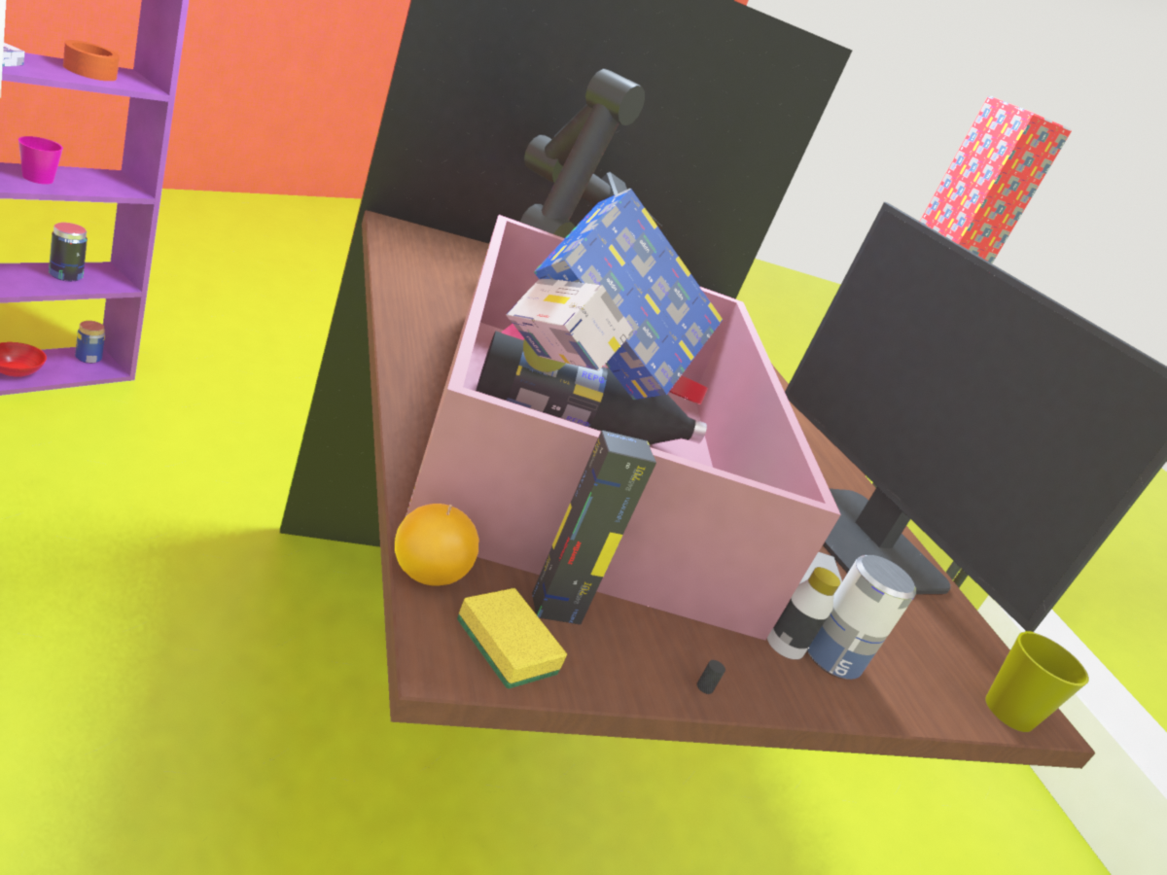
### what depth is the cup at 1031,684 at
95.7 centimeters.

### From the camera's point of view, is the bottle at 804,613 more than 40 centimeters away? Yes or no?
Yes.

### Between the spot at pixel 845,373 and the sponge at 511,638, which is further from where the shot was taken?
The spot at pixel 845,373.

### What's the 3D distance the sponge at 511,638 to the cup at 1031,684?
57.1 centimeters.

